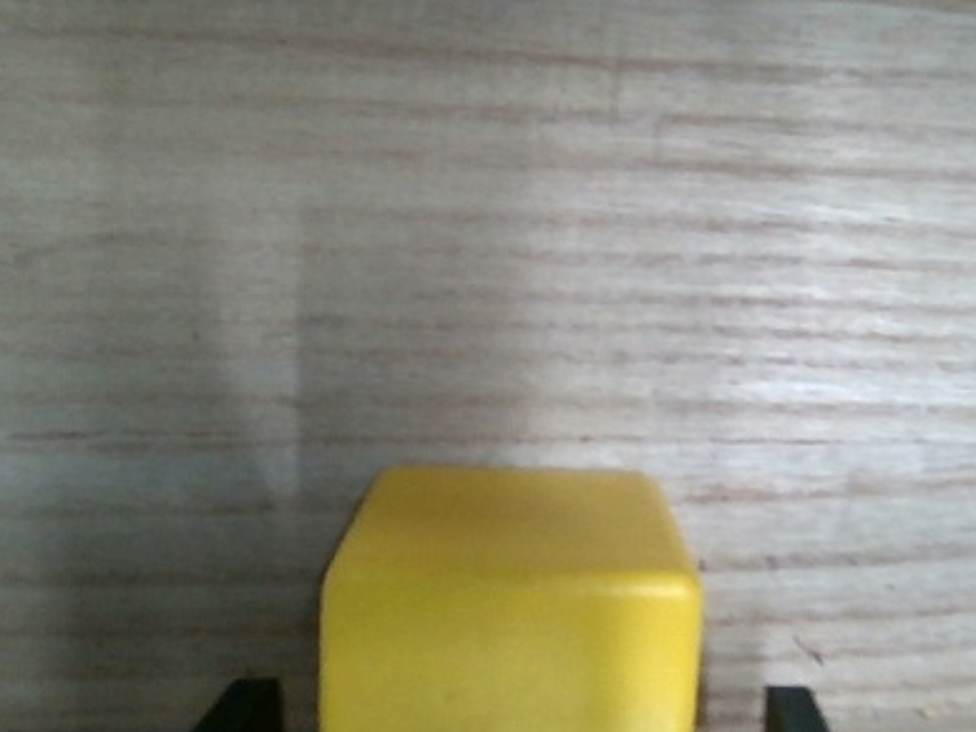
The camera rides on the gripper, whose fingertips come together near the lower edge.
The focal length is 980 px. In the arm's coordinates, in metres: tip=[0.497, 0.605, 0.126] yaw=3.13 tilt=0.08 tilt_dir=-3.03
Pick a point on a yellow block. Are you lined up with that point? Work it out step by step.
Yellow block: at (501, 677)
Spot straight below the gripper: (530, 723)
Offset right in the picture ≈ -0.004 m
Offset up in the picture ≈ 0.023 m
Picture right, in the arm's axes = (cos(yaw), sin(yaw)) = (cos(3.13), sin(3.13)) = (-1.000, 0.012)
Picture up, in the arm's axes = (-sin(yaw), cos(yaw)) = (-0.012, -1.000)
Move = offset right * picture right + offset up * picture up = -0.004 * (-1.000, 0.012) + 0.023 * (-0.012, -1.000) = (0.004, -0.023) m
New position = tip + move = (0.497, 0.605) + (0.004, -0.023) = (0.501, 0.582) m
Distance to move = sqrt(0.004^2 + (-0.023)^2) = 0.023 m
Lined up (within 0.02 m)? 0.023 >= 0.02, so no
